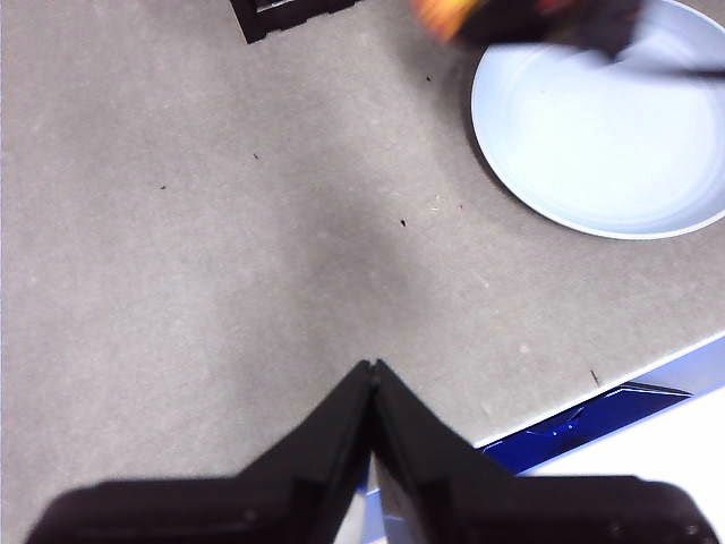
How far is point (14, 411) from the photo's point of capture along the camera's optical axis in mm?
339

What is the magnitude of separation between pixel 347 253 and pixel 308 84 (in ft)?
0.474

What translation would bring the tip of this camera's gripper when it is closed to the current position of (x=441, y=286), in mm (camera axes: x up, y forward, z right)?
(21, 221, 46)

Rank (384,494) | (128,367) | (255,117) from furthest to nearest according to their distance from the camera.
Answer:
(255,117) > (128,367) > (384,494)

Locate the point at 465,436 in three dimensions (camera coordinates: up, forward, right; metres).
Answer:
(-0.100, 0.313, 0.057)

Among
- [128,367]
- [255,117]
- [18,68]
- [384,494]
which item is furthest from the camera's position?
[18,68]

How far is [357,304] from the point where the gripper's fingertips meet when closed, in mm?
222

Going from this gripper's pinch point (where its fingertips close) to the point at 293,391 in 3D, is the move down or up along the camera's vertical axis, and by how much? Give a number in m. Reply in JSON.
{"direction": "down", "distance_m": 0.047}

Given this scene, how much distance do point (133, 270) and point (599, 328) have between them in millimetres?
317

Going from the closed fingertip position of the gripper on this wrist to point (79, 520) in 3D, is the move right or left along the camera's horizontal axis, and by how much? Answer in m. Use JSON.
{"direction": "left", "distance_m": 0.031}

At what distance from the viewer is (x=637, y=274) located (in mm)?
336

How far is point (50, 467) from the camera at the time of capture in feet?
1.068

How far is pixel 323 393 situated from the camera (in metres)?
0.328

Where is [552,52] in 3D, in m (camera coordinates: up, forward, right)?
(0.165, 0.387, 0.135)

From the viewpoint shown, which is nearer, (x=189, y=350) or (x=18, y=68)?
(x=189, y=350)

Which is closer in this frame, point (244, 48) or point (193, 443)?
point (193, 443)

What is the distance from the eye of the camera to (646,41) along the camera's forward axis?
38.5 cm

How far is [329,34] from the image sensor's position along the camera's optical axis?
1.362 ft

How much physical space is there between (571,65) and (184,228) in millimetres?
309

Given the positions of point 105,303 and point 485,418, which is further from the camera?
point 105,303

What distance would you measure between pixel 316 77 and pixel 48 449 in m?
0.320

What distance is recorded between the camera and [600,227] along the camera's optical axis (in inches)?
13.25

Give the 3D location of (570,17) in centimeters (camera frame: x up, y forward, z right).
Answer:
(13.3, 26.9, 10.3)

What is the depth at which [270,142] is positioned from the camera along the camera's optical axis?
1.276 ft

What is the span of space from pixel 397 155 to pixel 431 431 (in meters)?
0.308

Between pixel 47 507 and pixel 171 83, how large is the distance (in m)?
0.314

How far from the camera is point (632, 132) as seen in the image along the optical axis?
0.364 metres
